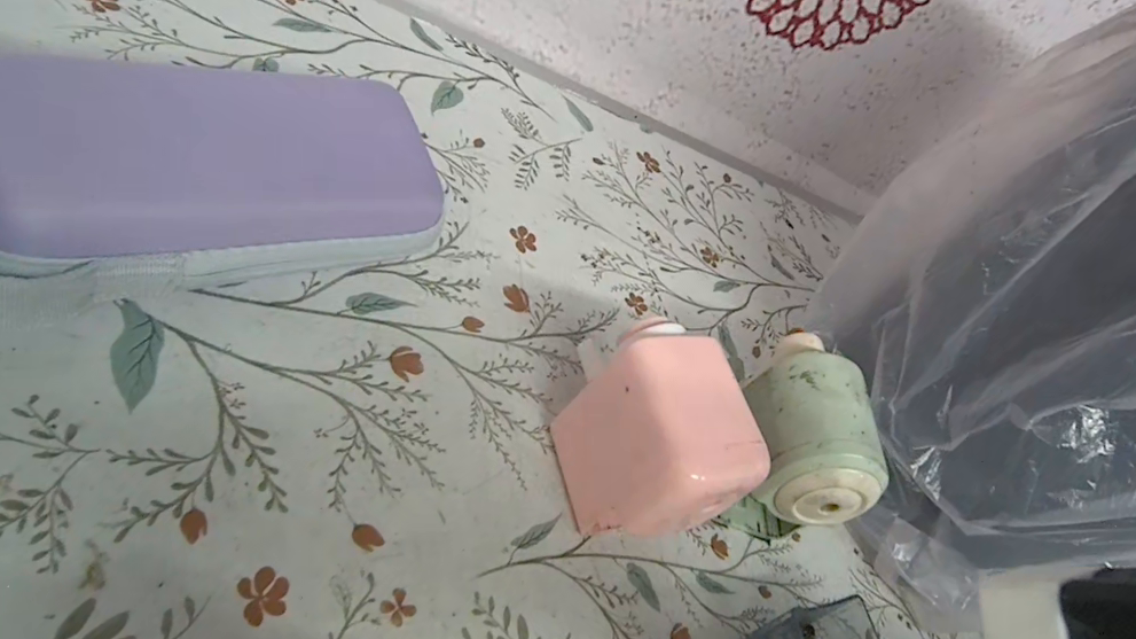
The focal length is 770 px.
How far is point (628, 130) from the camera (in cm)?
51.6
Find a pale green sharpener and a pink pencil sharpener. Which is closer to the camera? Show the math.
Pale green sharpener: pixel (807, 398), depth ~ 34.8 cm
Pink pencil sharpener: pixel (661, 445), depth ~ 29.2 cm
Compare the depths: 29.2 < 34.8
Closer to the camera: pink pencil sharpener
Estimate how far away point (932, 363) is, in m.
0.38
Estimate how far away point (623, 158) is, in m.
0.50
